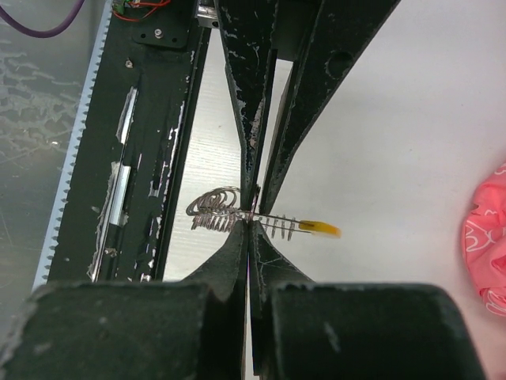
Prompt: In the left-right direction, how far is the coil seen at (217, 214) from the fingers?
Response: 1.8 centimeters to the left

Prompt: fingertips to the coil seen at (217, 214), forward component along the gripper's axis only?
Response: roughly 1.6 centimeters

